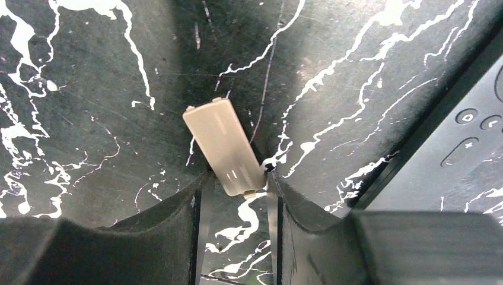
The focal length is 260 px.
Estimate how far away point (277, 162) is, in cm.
14.4
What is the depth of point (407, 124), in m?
0.127
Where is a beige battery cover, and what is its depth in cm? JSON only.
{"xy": [212, 121], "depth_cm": 11.9}
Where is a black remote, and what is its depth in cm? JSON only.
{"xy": [456, 139], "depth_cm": 11.7}
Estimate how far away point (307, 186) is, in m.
0.158
